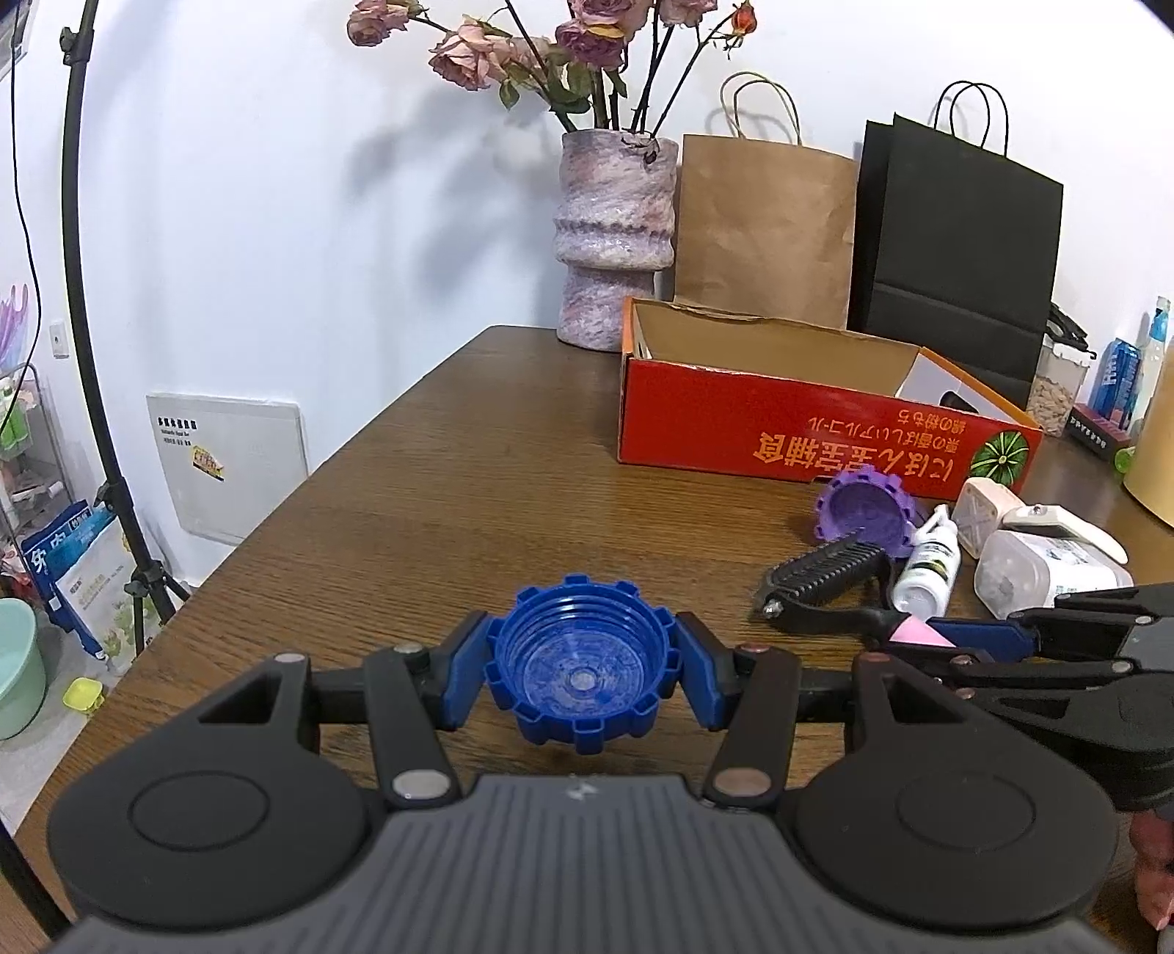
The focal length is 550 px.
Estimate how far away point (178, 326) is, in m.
0.757
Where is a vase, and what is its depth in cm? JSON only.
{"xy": [613, 235], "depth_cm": 50.5}
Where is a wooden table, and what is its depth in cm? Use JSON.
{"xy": [412, 514], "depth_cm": 28.1}
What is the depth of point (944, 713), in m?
0.070
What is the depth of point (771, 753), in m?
0.066
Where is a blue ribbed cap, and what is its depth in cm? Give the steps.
Position in the image: (580, 650)
Edges: (492, 643), (673, 683)
Size in the image = sqrt((673 - 492)**2 + (683 - 643)**2) = 185 px
True size ~ 4.7 cm
Depth = focal length * true size / size in the image = 550 * 4.7 / 185 = 14.0 cm
